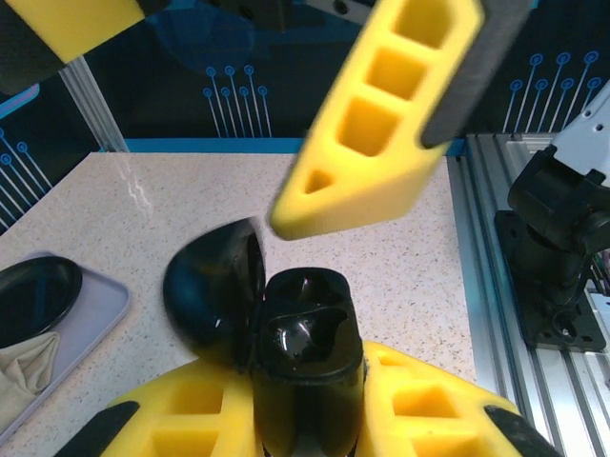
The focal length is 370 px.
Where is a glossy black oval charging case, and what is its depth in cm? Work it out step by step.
Location: (289, 332)
Endpoints: (205, 234), (358, 431)
Apparent size = sqrt((358 - 205)^2 + (431 - 234)^2) = 249 px
Physical size: about 4.7 cm
Depth = focal length * physical size / apparent size = 370 * 4.7 / 249 = 7.0 cm
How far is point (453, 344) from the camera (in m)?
0.378
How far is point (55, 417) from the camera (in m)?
0.368
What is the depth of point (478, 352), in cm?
37.3
